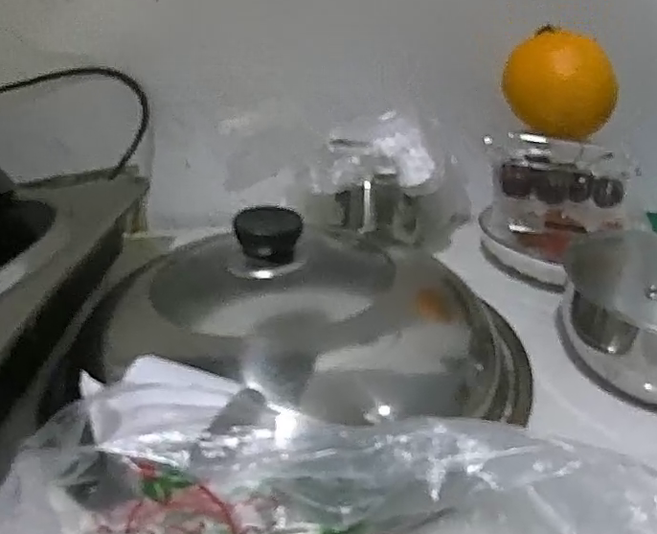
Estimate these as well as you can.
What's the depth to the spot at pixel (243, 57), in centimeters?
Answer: 56.4
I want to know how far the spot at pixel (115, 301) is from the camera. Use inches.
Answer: 14.2
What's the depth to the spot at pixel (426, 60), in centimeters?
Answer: 55.7
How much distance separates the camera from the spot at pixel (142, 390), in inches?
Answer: 9.3
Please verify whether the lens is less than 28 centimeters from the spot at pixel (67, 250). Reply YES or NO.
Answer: NO
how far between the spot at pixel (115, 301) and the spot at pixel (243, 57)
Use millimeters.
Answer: 313
